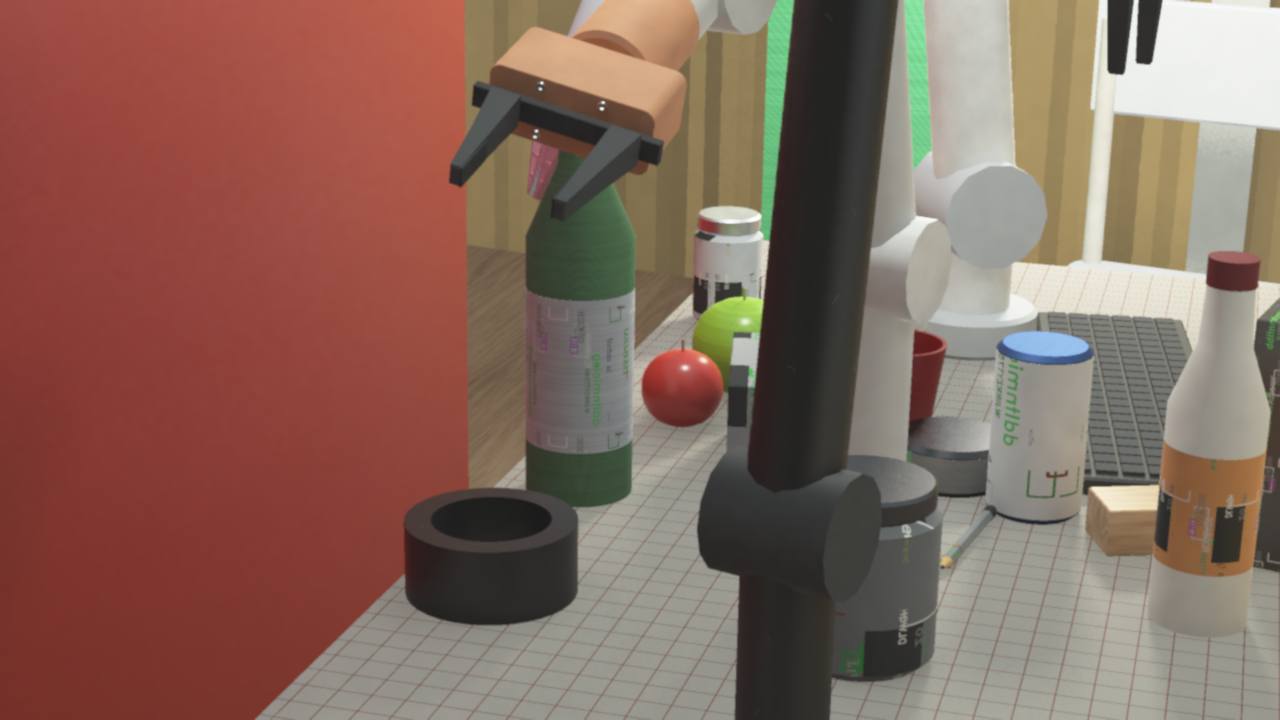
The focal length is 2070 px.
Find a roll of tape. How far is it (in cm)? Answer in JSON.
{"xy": [491, 568], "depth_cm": 124.8}
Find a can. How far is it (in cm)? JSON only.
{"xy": [951, 453], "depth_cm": 146.7}
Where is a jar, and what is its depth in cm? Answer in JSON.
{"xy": [726, 256], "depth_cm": 184.8}
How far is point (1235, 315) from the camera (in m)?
1.22
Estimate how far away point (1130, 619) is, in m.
1.28
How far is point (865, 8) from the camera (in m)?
0.86
